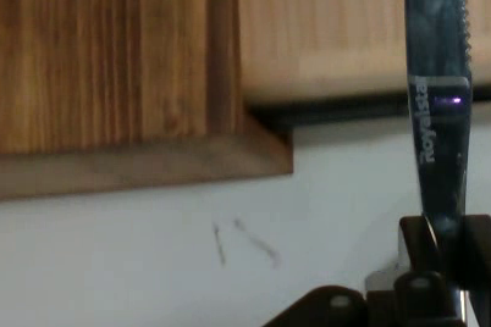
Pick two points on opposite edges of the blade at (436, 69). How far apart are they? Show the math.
True size ≈ 1.5 cm
Opposite edges: (408, 70), (469, 68)
Apparent size = √((469 - 408)² + (70 - 68)²) = 61 px
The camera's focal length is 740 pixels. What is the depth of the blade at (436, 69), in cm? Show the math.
Depth = focal length · true size / apparent size = 740 · 1.5 / 61 = 18.2 cm
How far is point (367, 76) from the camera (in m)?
0.395
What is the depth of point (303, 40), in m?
0.492
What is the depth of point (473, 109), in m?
0.485
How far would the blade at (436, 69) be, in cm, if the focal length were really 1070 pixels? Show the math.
Depth = focal length · true size / apparent size = 1070 · 1.5 / 61 = 26.3 cm
